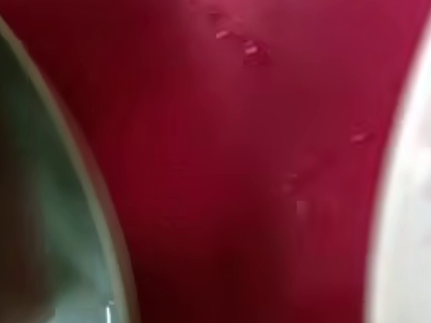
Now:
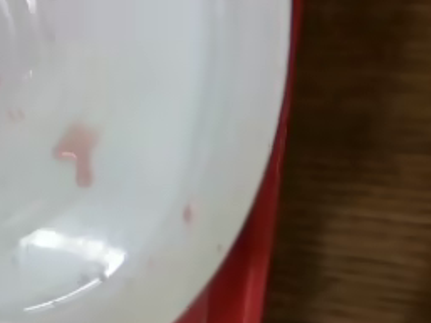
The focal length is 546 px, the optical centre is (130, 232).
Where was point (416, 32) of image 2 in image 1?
out of view
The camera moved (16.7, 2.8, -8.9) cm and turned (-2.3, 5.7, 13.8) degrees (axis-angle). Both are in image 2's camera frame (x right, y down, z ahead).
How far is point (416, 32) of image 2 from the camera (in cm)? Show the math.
Match in image 1: out of view, so can't triangulate
Depth by eye ~ 11.2 cm
